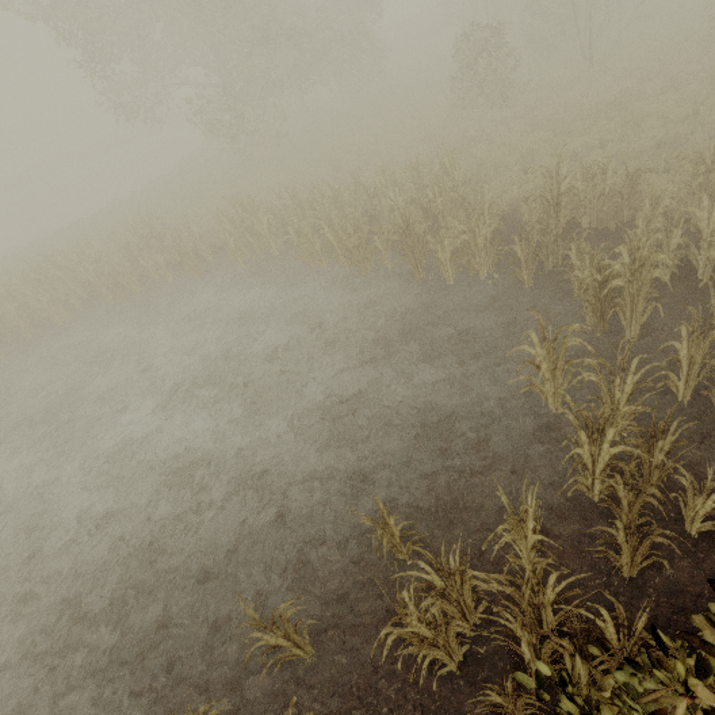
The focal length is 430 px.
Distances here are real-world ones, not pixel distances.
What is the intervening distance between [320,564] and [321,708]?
5.53 ft

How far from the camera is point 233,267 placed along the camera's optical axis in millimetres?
15384

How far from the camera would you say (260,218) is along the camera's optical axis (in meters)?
14.0

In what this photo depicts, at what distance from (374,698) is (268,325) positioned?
8.73m

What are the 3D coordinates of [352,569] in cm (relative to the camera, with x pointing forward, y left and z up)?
(604, 5, -297)

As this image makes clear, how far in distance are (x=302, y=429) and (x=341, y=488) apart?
1.71m

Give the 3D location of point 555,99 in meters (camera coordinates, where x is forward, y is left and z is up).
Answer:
(16.16, -7.58, 9.79)

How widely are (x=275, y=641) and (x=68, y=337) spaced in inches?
571

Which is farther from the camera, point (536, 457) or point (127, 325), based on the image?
point (127, 325)

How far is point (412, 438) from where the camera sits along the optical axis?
7.36 meters

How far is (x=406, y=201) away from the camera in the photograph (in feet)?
35.1

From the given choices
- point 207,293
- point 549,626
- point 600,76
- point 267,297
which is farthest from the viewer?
point 600,76

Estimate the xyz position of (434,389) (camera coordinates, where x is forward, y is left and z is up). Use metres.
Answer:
(8.01, -1.45, -0.60)

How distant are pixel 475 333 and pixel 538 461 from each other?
3212 mm

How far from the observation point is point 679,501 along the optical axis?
515 centimetres

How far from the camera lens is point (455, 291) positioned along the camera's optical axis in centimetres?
998

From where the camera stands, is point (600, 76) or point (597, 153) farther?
point (600, 76)

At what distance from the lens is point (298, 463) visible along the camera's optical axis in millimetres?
7844

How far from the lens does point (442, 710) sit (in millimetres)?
4535

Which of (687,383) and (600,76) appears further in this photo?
(600,76)

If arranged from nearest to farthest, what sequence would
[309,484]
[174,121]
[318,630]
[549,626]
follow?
[549,626]
[318,630]
[309,484]
[174,121]

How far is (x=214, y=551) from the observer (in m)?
7.09
